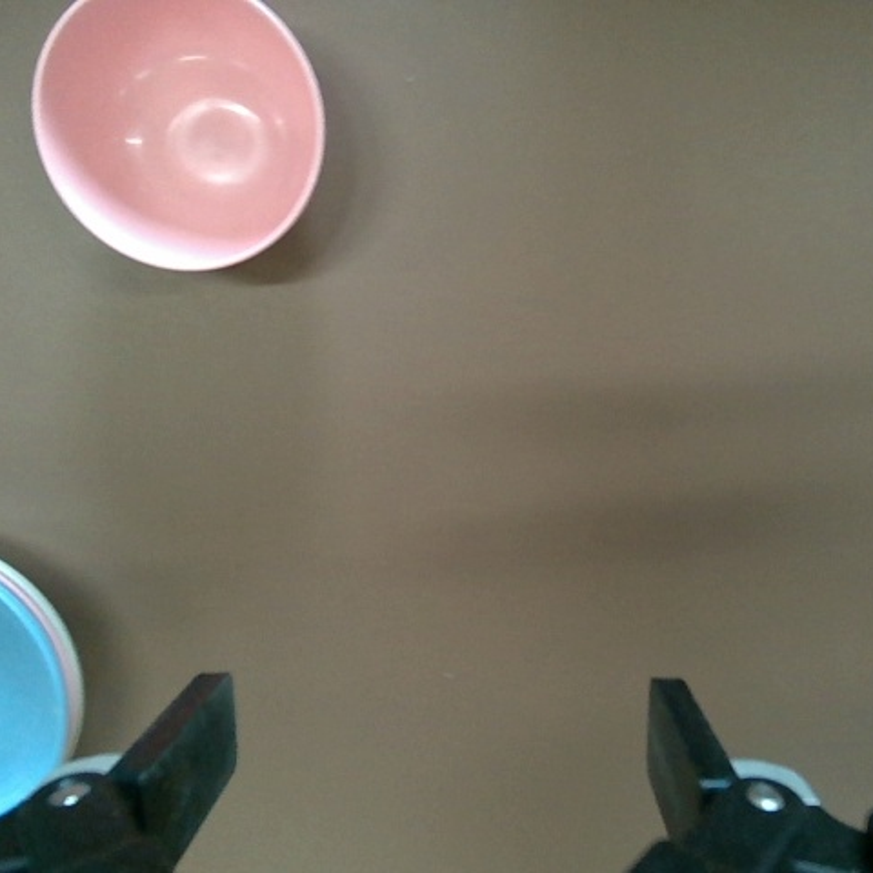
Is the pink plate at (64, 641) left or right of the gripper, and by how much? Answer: Left 242 mm.
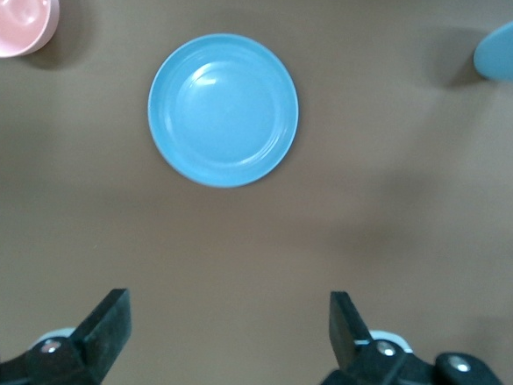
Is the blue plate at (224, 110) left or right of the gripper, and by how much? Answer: Left 30 mm.
